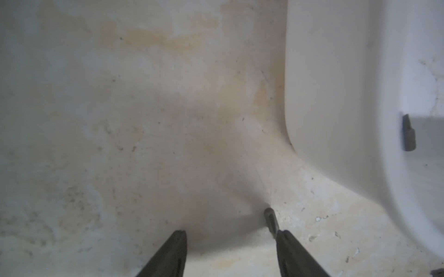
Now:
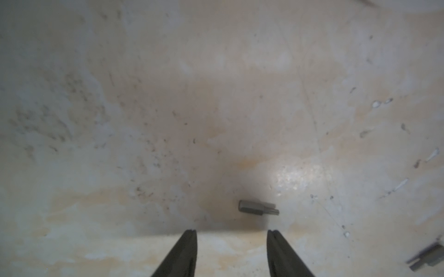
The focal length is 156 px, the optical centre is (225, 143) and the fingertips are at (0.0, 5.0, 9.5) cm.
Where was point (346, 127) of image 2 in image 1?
[300, 233]
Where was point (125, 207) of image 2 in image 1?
out of view
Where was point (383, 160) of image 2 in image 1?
[325, 257]
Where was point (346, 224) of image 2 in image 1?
out of view
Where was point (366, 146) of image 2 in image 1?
[314, 247]
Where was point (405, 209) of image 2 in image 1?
out of view
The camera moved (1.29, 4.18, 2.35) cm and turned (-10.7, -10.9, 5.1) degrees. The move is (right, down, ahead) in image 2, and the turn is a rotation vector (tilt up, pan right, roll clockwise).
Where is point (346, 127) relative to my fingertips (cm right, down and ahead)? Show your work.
In image 1: (300, 233)
Lens distortion: small, but non-square pixels can throw off triangulation
Depth ≈ 8.2 cm
Right of the camera = (x - centre x) · depth / focal length = (346 - 225) · 8.2 / 156 = 6.4 cm
Down from the camera = (y - centre y) · depth / focal length = (127 - 143) · 8.2 / 156 = -0.8 cm
Offset = (right, down, depth) - fingertips = (6.4, -0.8, 8.2) - (0.0, 5.0, 9.5) = (6.4, -5.8, -1.3) cm
Between the fingers? no
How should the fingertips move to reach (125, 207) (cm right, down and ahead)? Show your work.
In image 1: out of view, so can't triangulate
Depth ≈ 9.6 cm
Right of the camera ≈ -6.2 cm
Down from the camera ≈ 3.6 cm
Offset = (right, down, depth) - fingertips = (-6.2, 3.6, 9.6) - (0.0, 5.0, 9.5) = (-6.2, -1.4, 0.1) cm
Between the fingers? no
